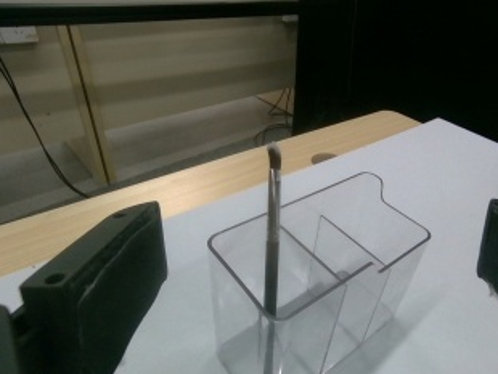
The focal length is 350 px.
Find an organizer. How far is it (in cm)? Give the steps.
Position in the image: (352, 243)
Opposite edges: (216, 328), (428, 239)
Apparent size = sqrt((428 - 216)**2 + (328 - 239)**2) = 230 px
Real size ~ 13.7 cm
Depth = focal length * real size / apparent size = 350 * 13.7 / 230 = 20.8 cm
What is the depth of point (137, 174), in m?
1.518
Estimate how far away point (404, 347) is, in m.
0.247
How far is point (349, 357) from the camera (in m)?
0.237
